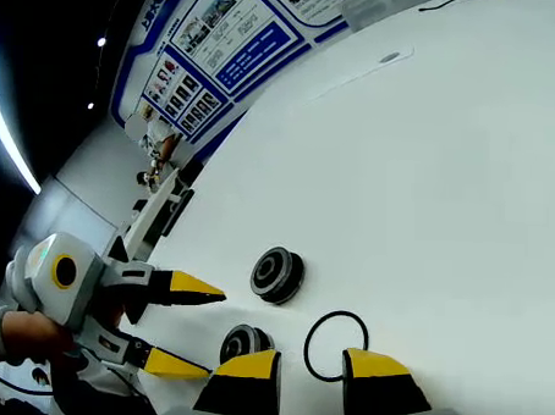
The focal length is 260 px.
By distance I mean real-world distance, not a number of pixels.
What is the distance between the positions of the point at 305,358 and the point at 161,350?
4.16 inches

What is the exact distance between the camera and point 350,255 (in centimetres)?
16.7

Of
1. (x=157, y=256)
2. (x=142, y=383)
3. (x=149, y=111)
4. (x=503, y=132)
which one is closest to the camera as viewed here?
(x=503, y=132)

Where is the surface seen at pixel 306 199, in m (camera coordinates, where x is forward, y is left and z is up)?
(0.254, -0.028, 0.008)

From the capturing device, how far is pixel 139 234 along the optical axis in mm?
1935

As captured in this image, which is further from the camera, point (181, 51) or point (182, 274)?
point (181, 51)

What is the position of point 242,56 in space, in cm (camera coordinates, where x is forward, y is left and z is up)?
(224.7, 38.6, 149.5)

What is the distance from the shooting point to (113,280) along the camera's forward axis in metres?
0.19

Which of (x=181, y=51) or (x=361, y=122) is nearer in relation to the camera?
(x=361, y=122)

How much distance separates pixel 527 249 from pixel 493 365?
59mm

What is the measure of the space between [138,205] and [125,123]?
1.78 m

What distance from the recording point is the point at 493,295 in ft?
0.27

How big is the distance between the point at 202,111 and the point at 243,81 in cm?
83.0

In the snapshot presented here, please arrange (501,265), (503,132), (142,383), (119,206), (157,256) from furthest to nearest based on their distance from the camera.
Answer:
(119,206)
(157,256)
(142,383)
(503,132)
(501,265)

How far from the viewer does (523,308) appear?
0.218ft

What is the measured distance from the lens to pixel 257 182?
1.273ft

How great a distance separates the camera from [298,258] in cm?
19.4

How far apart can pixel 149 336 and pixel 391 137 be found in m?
0.44

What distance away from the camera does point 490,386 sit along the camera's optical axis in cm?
5.8

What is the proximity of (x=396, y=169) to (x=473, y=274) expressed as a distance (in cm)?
11.0

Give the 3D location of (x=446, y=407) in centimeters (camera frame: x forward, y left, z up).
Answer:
(6.6, -6.8, -8.3)

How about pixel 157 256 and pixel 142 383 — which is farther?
pixel 157 256

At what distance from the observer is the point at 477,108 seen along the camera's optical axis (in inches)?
6.20
